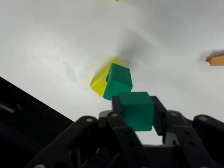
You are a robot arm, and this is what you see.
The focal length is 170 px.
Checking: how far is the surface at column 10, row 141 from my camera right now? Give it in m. I'd say 1.359 meters.
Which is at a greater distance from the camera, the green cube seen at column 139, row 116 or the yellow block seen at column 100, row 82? It's the yellow block.
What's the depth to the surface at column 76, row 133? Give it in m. It's about 0.103 meters away.
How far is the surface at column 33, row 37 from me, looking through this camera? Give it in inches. The depth is 10.8 inches.
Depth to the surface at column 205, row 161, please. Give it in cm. Around 7.6 centimeters.
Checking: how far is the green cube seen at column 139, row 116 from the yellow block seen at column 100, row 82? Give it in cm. Around 13.2 centimeters, point to point.
